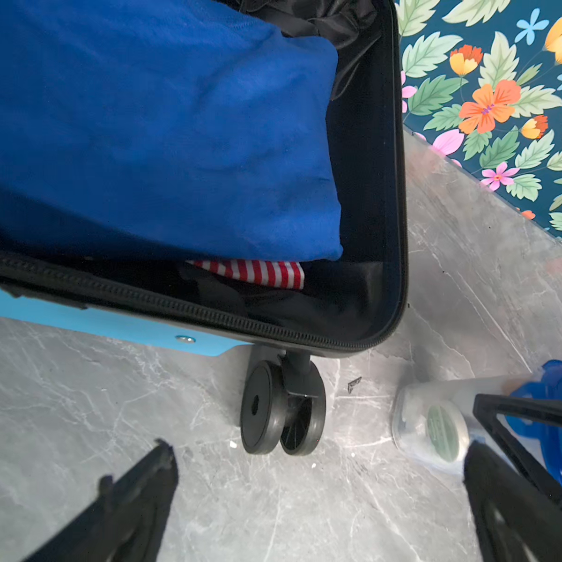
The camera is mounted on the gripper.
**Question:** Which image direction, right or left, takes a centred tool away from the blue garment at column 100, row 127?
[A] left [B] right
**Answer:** [B] right

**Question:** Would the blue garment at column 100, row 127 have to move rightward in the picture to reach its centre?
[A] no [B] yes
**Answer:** [B] yes

